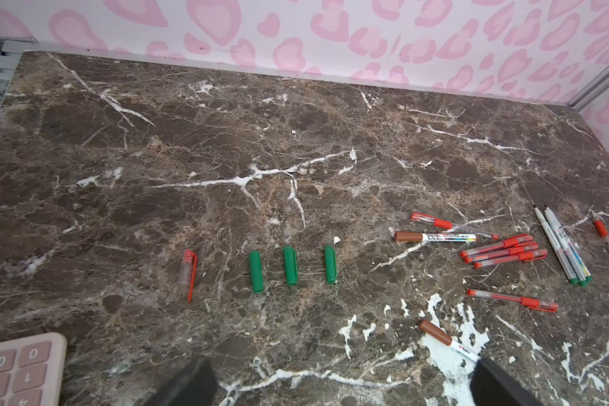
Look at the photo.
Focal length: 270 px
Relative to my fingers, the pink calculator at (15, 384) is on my left.
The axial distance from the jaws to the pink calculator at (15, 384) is 3 inches.
